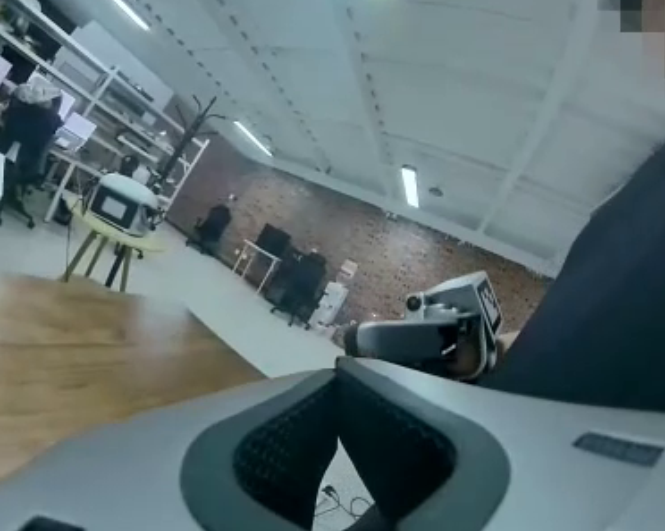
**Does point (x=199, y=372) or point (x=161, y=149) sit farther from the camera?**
point (x=161, y=149)

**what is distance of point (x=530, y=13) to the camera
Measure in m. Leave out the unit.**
0.98

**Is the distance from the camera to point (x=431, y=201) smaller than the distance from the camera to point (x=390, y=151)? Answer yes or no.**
no

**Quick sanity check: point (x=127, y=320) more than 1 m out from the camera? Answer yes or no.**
no

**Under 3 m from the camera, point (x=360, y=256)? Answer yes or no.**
no

